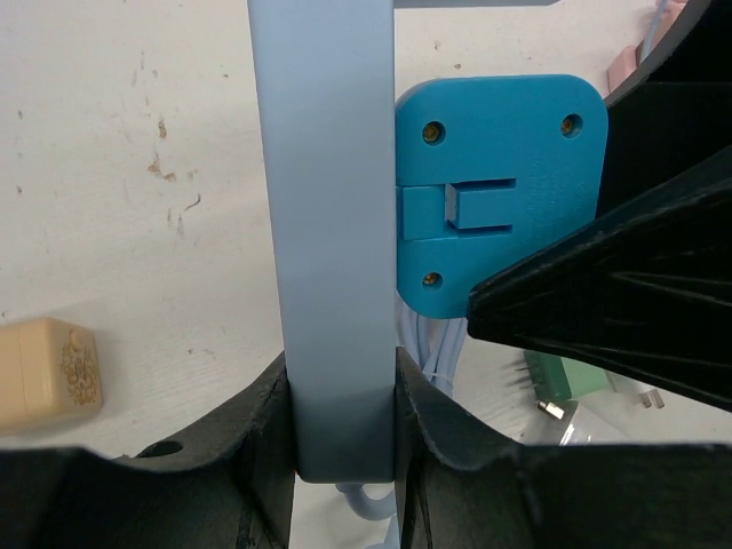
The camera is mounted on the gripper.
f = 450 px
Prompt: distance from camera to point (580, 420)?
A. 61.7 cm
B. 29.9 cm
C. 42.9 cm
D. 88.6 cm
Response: B

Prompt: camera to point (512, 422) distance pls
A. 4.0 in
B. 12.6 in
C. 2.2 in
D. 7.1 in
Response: B

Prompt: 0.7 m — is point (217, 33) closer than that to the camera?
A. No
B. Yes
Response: B

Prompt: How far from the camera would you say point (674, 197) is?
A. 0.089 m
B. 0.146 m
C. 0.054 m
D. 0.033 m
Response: A

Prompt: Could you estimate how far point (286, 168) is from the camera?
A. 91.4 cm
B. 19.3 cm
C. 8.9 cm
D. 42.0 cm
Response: C

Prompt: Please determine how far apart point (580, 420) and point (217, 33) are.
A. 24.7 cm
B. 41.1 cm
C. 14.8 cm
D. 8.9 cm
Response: B

